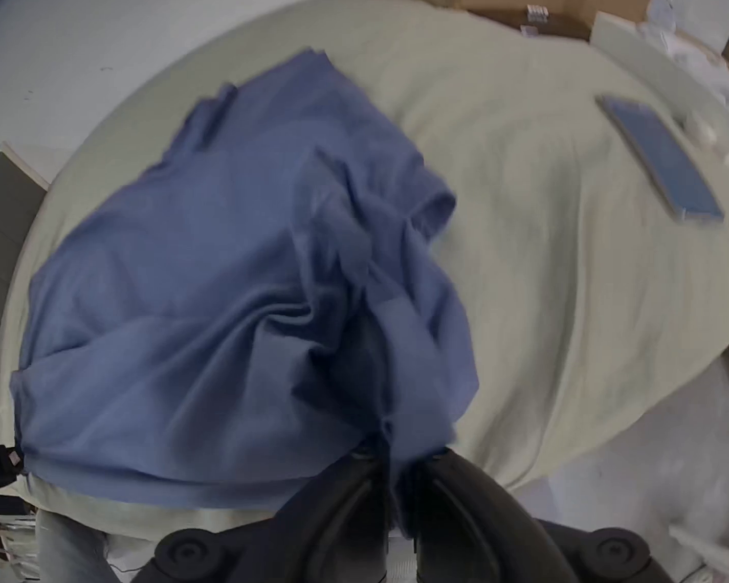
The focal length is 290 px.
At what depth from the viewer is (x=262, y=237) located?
6.56 inches

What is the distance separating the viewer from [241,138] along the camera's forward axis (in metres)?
0.224

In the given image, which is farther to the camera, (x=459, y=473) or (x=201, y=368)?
(x=201, y=368)

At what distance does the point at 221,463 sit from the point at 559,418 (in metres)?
0.155

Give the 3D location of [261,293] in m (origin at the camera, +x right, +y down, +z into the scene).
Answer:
(-0.054, 0.000, 0.148)

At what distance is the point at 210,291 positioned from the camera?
0.159 m

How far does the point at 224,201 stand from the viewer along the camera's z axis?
19.1cm

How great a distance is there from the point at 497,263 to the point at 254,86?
12.78 inches

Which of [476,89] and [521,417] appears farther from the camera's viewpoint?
[476,89]

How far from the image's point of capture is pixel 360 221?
0.492 feet

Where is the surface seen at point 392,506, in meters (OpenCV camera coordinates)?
(0.007, 0.070, 0.077)

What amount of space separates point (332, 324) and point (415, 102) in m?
0.191

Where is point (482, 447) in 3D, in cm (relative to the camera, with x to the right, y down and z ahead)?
(4.8, 6.5, 10.2)

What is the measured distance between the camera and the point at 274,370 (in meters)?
0.124

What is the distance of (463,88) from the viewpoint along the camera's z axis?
0.203 m

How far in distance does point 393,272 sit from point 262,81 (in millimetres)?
302

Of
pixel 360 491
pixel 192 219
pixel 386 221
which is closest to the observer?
pixel 360 491

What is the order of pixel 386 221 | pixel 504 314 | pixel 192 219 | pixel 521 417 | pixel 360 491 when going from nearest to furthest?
pixel 360 491 → pixel 521 417 → pixel 504 314 → pixel 386 221 → pixel 192 219

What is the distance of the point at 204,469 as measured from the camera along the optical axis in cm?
11.3

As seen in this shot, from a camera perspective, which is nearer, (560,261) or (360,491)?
(360,491)

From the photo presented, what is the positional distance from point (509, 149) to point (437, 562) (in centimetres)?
22.0

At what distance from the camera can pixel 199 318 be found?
0.499ft

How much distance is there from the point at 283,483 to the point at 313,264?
0.105m
